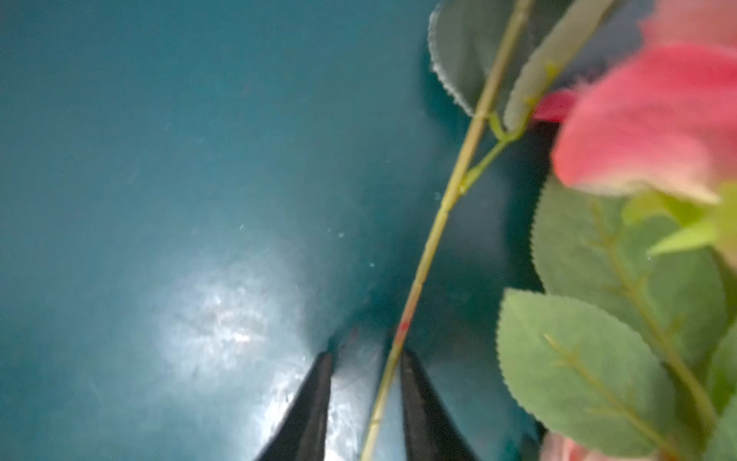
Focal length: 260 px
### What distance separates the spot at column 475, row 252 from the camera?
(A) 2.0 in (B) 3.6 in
(B)

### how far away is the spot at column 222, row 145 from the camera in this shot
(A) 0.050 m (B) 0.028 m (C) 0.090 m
(C)

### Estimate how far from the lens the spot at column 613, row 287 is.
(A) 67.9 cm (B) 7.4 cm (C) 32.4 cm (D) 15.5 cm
(B)

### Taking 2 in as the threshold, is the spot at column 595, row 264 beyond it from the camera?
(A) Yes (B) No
(A)

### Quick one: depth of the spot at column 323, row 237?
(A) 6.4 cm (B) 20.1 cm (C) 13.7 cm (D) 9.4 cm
(D)

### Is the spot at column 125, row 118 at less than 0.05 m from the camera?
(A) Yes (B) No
(B)

